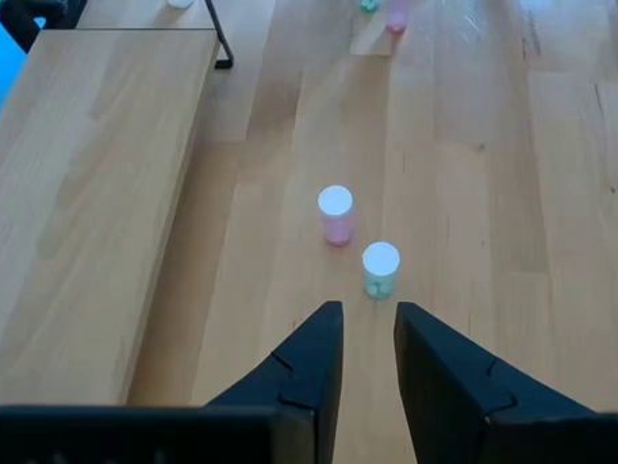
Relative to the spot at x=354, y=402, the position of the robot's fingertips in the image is higher.
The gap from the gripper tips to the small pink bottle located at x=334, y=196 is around 24 centimetres.
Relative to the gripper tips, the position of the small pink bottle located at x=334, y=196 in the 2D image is higher.
